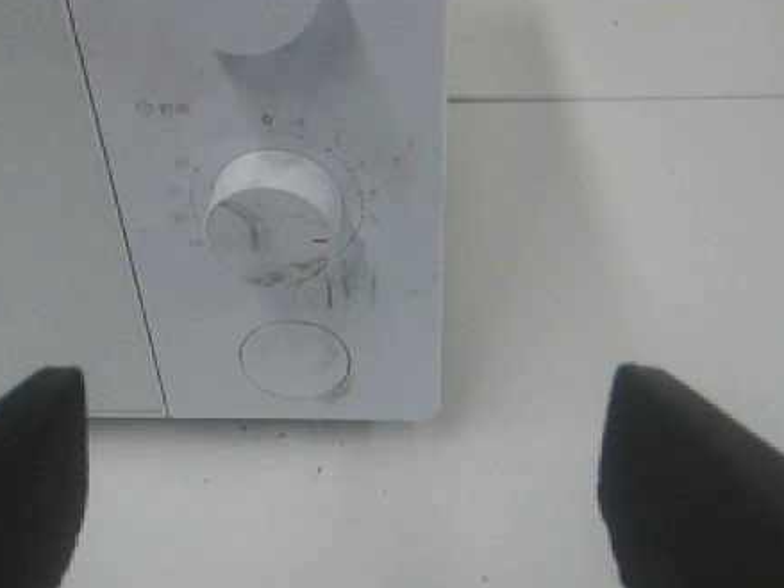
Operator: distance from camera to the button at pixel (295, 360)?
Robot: The distance between the lens and the button at pixel (295, 360) is 28.8 centimeters.
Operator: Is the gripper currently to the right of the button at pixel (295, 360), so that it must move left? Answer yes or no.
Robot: Yes
